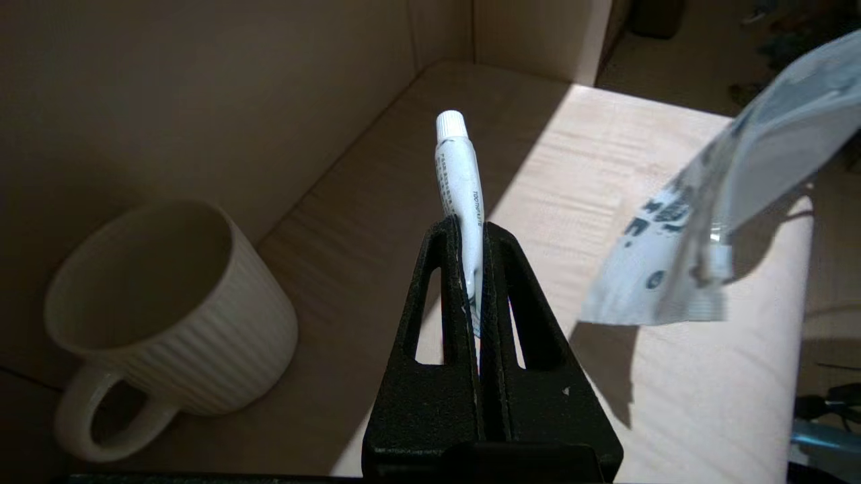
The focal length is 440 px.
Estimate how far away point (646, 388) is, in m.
0.244
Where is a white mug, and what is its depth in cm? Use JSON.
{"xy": [169, 308], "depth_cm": 24.8}
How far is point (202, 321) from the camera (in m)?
0.199
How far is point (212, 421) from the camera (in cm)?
25.5
